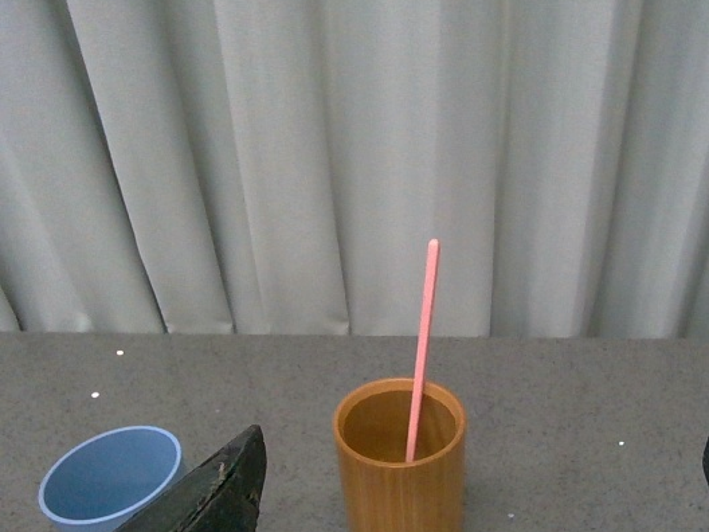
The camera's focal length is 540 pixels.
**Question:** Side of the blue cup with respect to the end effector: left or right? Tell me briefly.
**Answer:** Left, I think.

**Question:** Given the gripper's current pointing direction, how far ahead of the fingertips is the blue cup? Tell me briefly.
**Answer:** Close to 0.182 m.

